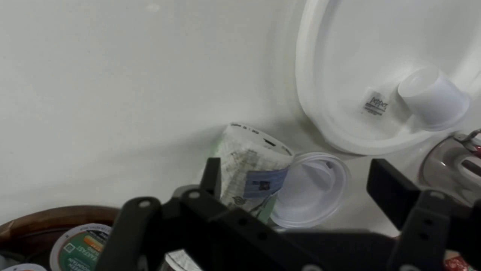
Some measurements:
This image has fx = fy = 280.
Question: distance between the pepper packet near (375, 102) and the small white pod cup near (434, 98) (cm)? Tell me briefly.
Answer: About 4.7cm apart.

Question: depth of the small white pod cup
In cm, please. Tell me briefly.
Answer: About 24.3cm from the camera.

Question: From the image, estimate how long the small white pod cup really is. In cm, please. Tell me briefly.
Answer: Probably 5.9cm.

